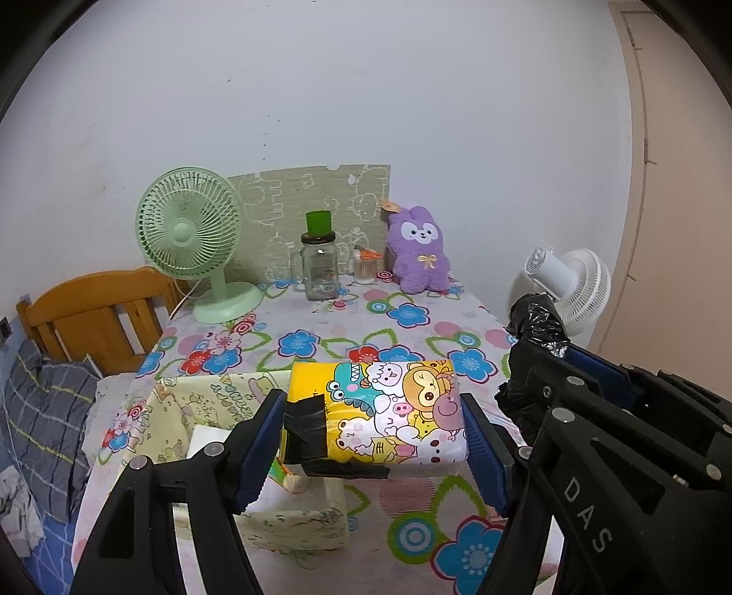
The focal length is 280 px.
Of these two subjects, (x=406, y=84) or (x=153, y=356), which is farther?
(x=406, y=84)

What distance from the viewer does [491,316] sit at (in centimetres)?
54.7

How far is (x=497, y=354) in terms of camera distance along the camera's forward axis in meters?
0.44

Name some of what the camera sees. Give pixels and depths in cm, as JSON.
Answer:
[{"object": "yellow cloth box", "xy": [192, 403], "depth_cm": 26.3}, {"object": "counter", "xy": [403, 320], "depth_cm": 53.4}]

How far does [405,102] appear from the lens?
532 millimetres

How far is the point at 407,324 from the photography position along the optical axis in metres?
0.52

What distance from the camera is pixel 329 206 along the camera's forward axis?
64.4 cm

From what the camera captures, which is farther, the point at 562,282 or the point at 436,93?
the point at 562,282

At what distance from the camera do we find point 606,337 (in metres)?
0.97

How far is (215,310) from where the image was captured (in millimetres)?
537

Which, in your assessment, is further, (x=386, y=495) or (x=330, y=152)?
(x=330, y=152)

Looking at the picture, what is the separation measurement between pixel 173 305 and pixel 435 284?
0.68 meters

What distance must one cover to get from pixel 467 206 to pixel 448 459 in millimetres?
753

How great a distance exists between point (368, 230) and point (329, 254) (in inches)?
6.94

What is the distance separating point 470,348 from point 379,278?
32.7cm

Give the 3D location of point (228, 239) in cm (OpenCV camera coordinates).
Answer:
(-24.9, -14.5, 44.4)

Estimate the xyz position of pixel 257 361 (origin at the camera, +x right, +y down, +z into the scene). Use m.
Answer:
(-0.182, 0.068, 0.433)

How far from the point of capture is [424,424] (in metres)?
0.10
